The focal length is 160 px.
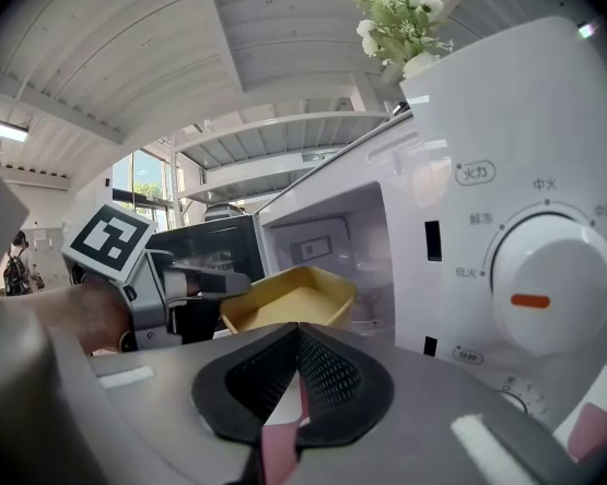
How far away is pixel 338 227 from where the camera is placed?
0.46 m

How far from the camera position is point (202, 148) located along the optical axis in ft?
3.95

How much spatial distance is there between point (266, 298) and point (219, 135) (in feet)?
4.67

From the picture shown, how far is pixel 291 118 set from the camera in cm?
112.2

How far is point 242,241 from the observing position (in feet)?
1.10

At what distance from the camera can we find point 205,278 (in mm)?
147

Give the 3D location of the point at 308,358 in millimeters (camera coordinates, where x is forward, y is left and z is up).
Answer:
(87, -4, -70)

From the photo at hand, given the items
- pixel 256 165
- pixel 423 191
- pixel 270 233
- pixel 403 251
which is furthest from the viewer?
pixel 256 165

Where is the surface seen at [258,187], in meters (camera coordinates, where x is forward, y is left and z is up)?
(1.432, 0.405, 0.504)

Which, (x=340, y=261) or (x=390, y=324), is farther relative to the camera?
(x=340, y=261)

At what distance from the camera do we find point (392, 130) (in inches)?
3.29

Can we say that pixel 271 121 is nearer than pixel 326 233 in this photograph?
No

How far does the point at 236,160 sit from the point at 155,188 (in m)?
4.76

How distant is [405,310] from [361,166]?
0.357 feet

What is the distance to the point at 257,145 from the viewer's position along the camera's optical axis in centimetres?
144.3

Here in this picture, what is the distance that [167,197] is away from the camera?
14.593 ft

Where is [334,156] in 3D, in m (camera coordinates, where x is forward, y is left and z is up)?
(0.129, -0.026, 0.072)

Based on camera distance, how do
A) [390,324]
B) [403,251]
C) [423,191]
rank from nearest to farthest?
[423,191]
[403,251]
[390,324]

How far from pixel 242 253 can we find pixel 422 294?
32.5cm

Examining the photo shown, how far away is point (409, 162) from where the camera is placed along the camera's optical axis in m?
0.08

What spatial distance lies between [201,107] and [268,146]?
3.716 ft

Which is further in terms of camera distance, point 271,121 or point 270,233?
point 271,121

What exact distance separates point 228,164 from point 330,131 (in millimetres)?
1155
